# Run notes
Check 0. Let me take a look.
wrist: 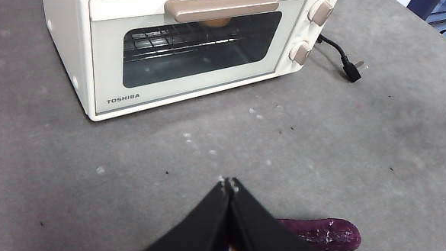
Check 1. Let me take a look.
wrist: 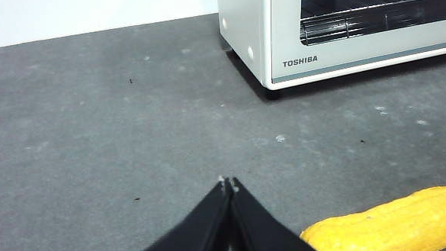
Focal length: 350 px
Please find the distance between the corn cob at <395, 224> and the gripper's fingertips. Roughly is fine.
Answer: About 13 cm.
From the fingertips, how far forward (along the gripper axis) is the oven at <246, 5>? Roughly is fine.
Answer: About 30 cm.
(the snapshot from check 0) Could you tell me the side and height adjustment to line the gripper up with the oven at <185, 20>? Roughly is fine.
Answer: 5 cm left, 4 cm up.
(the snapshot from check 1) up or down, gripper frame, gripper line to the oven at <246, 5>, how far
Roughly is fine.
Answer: 6 cm up.
